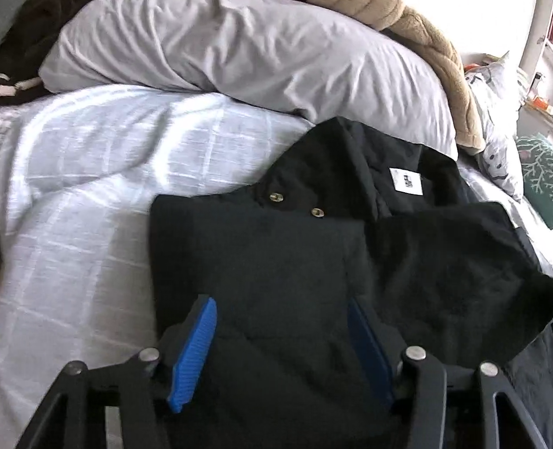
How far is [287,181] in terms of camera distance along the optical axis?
0.946ft

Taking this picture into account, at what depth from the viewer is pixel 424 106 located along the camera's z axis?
1.196 feet

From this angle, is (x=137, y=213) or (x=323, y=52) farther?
(x=323, y=52)

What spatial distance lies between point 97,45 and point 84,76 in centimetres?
5.2

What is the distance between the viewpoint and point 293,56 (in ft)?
1.053

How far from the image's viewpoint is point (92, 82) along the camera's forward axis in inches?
11.92

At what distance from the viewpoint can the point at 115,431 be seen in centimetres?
10.6

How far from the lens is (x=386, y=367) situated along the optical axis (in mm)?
67

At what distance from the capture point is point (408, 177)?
0.313m

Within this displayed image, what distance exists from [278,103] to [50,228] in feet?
1.069

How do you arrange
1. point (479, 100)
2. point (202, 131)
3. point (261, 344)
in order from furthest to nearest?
point (479, 100), point (202, 131), point (261, 344)

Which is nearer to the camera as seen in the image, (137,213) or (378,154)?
(137,213)

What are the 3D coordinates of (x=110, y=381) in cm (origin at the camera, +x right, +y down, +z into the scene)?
(-5.1, 4.6, 6.0)

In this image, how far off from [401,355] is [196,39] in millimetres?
402

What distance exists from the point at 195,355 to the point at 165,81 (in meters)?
0.381

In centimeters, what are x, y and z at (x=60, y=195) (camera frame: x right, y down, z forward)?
(-22.8, -3.4, 21.9)

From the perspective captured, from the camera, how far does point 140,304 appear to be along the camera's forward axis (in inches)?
6.93

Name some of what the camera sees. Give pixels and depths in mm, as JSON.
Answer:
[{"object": "grey pillow", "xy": [248, 48], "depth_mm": 313}]
